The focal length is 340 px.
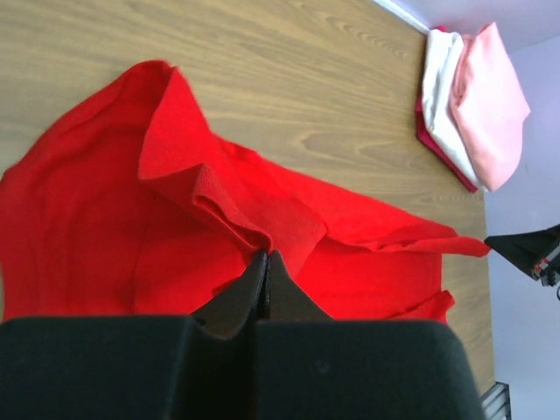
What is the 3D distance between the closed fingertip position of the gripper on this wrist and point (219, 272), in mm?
179

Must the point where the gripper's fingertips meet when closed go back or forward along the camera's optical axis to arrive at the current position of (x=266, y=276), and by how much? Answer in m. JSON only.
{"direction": "back", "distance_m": 0.036}

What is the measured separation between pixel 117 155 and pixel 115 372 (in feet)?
0.912

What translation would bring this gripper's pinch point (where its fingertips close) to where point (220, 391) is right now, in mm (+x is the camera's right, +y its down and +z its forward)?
(-4, 10, -94)

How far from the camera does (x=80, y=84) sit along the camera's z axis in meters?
0.261

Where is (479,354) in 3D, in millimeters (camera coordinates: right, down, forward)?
(406, 290, 699)

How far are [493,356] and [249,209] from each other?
2.342ft

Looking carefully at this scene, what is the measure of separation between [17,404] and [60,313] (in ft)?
0.848

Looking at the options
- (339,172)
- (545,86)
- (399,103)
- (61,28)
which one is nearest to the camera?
(61,28)

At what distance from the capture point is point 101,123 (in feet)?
0.871

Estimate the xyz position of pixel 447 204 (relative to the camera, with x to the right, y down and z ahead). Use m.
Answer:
(0.311, -0.019, 0.642)

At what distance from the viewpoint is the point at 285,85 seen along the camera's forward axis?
39.7cm

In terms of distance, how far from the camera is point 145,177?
0.271 m

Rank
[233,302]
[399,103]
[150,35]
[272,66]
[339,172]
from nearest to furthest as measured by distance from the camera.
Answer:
[233,302], [150,35], [272,66], [339,172], [399,103]

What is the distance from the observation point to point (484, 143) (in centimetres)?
58.2

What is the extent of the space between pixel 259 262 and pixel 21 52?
0.809 ft

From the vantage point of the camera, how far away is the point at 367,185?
485 mm

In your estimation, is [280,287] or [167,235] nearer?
[280,287]

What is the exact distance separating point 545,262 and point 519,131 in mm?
324

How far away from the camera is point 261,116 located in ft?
1.219

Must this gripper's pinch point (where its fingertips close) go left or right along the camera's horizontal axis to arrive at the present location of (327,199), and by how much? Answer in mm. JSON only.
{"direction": "right", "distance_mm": 62}

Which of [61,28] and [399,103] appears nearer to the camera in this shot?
[61,28]

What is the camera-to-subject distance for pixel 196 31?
0.327 metres

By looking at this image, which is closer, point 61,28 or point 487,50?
point 61,28

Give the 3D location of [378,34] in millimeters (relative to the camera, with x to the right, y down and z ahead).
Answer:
(148, -277, 524)

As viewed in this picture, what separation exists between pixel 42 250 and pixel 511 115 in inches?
30.04

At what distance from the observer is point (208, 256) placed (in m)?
0.312
